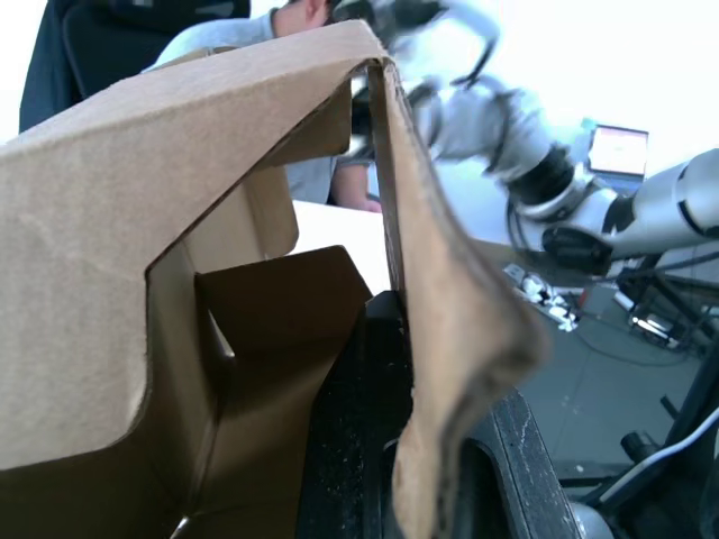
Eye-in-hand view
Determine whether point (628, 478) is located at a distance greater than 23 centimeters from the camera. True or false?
true
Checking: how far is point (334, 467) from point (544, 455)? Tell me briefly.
The Euclidean distance from point (334, 467) to point (544, 455) measures 2.9 centimeters.
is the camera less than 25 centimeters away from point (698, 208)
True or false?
false
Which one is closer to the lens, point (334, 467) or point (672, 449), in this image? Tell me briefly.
Comparing point (334, 467) with point (672, 449), the nearer to the camera is point (334, 467).
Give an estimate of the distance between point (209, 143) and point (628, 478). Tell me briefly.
The distance of point (209, 143) from point (628, 478) is about 67.0 centimeters.
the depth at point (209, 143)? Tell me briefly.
In camera coordinates, point (209, 143) has a depth of 5.3 centimeters.
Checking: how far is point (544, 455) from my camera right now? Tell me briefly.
Relative to the camera, point (544, 455) sits at a depth of 6.1 centimeters.
